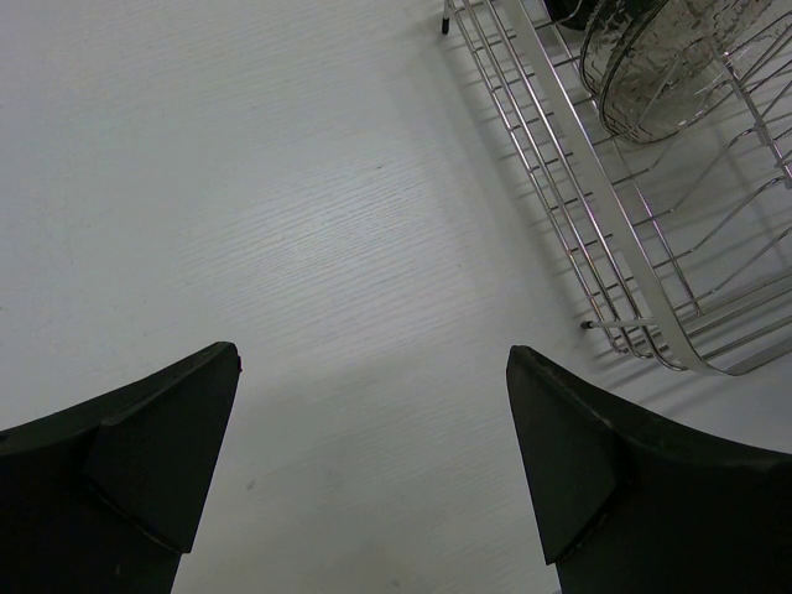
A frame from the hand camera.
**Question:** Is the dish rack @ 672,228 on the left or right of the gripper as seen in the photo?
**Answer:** right

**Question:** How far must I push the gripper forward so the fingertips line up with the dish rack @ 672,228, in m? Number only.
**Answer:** 0.18

